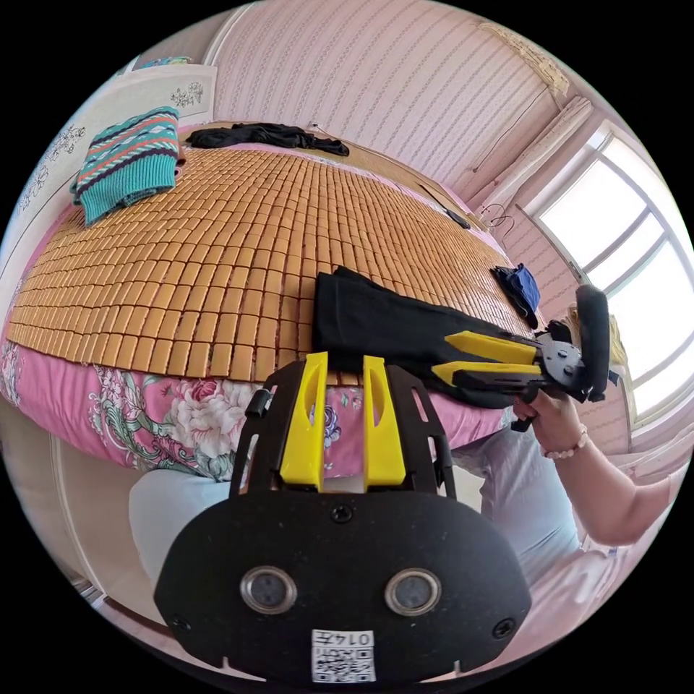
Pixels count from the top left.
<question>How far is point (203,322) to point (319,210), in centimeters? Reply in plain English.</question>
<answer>Approximately 30.8 cm.</answer>
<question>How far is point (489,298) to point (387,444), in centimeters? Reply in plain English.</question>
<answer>Approximately 56.8 cm.</answer>
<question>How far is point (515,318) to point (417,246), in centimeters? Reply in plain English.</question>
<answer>Approximately 39.8 cm.</answer>
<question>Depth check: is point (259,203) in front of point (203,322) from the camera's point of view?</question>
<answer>No</answer>
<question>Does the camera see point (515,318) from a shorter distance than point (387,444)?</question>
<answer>No</answer>
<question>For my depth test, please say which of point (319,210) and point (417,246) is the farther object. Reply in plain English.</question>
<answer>Probably point (417,246).</answer>
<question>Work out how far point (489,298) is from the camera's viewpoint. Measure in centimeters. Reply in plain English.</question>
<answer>46.4 cm, roughly.</answer>
